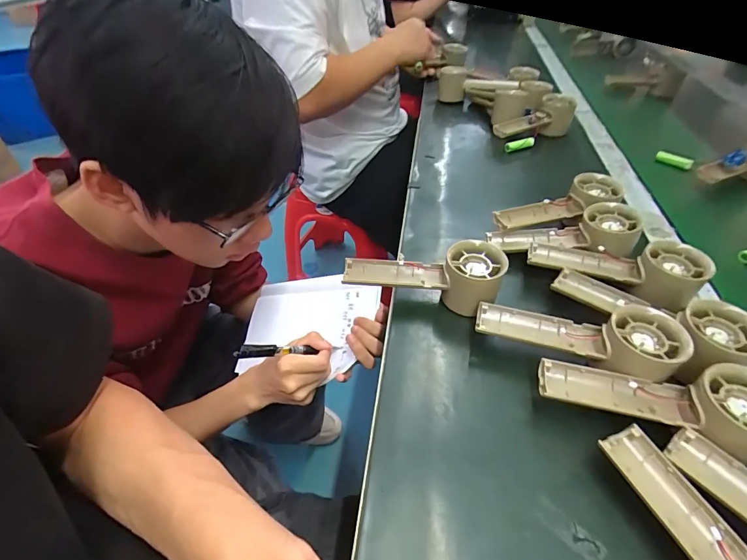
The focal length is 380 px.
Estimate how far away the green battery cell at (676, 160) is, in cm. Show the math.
Edges: (655, 154), (692, 166)
Physical span across the line of sight ≈ 6.1 cm
Span in the image = √((692 - 655)² + (166 - 154)²) = 39 px
Depth = focal length · physical span / span in the image = 380 · 6.1 / 39 = 59.4 cm
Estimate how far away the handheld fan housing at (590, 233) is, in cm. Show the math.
Edges: (486, 233), (638, 239)
Physical span across the line of sight ≈ 17.2 cm
Span in the image = √((638 - 486)² + (239 - 233)²) = 152 px
Depth = focal length · physical span / span in the image = 380 · 17.2 / 152 = 43.0 cm
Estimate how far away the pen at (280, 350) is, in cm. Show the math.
Edges: (232, 355), (319, 350)
Physical span across the line of sight ≈ 10.8 cm
Span in the image = √((319 - 232)² + (355 - 350)²) = 87 px
Depth = focal length · physical span / span in the image = 380 · 10.8 / 87 = 47.2 cm
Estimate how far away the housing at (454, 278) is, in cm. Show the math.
Edges: (345, 259), (494, 301)
Physical span across the line of sight ≈ 15.8 cm
Span in the image = √((494 - 345)² + (301 - 259)²) = 155 px
Depth = focal length · physical span / span in the image = 380 · 15.8 / 155 = 38.7 cm
